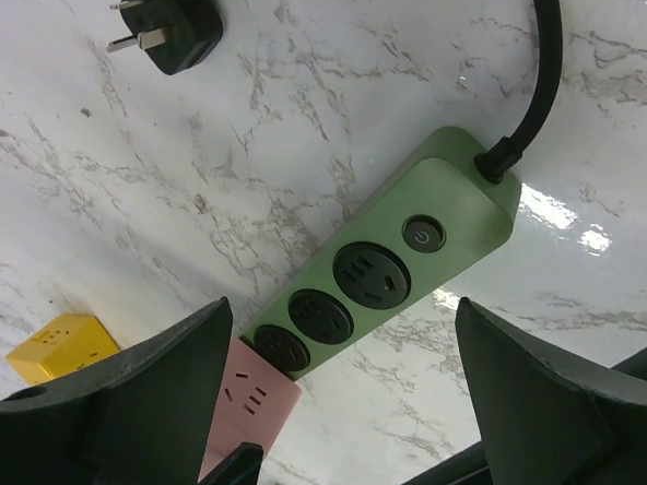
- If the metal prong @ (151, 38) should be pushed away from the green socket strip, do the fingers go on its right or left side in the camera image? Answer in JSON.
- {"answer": "right"}
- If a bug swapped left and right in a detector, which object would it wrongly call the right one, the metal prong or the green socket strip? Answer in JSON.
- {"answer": "the metal prong"}
